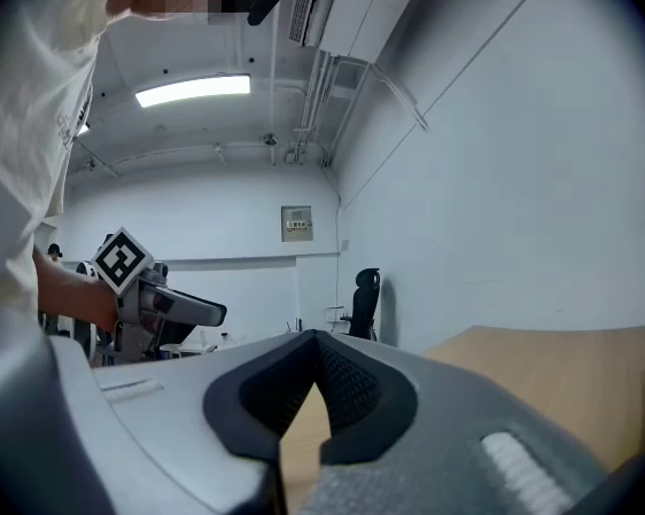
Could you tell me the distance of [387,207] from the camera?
1.467 meters

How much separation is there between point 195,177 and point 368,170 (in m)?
2.496

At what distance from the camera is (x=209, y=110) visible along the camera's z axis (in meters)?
1.488

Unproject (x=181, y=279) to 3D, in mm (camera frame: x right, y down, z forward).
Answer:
(-1957, 322, 2016)

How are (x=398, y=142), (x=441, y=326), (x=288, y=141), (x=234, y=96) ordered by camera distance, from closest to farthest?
(x=441, y=326) → (x=398, y=142) → (x=234, y=96) → (x=288, y=141)

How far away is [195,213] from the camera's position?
2098 mm

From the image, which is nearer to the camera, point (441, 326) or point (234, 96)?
point (441, 326)

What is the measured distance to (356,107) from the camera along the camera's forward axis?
1622 mm

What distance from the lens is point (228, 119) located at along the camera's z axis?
169.4cm

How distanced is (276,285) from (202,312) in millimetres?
2163

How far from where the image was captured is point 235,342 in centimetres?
205.4

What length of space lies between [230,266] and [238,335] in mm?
937

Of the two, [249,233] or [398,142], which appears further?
[249,233]

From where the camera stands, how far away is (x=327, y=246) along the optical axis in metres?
2.405

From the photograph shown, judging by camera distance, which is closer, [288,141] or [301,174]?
[288,141]

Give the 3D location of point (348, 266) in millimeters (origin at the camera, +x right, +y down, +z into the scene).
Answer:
(342, 122, 2286)

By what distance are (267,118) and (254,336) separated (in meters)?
2.887

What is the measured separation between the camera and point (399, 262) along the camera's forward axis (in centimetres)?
136.6

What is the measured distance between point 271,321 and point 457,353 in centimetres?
211.4

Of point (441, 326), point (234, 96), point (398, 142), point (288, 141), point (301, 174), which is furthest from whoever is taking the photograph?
point (301, 174)

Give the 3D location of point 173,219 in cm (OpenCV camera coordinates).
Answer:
(-216.6, -53.8, 202.2)

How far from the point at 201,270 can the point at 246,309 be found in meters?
0.825

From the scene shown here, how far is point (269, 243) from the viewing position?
2.264 metres
